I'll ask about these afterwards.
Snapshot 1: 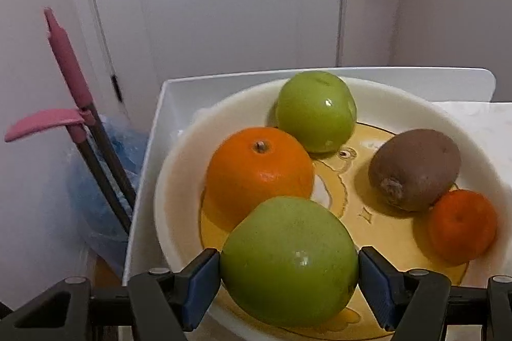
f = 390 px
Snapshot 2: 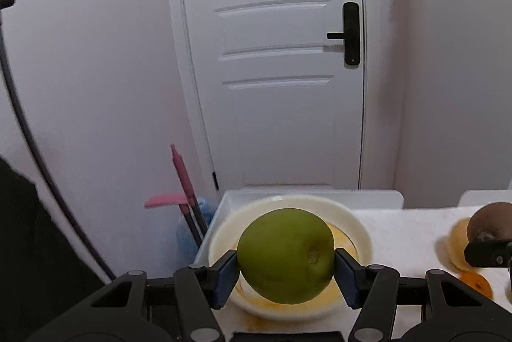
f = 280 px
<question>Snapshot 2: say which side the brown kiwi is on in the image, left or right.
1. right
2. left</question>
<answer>1.</answer>
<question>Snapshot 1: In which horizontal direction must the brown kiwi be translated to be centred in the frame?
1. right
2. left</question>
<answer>2.</answer>
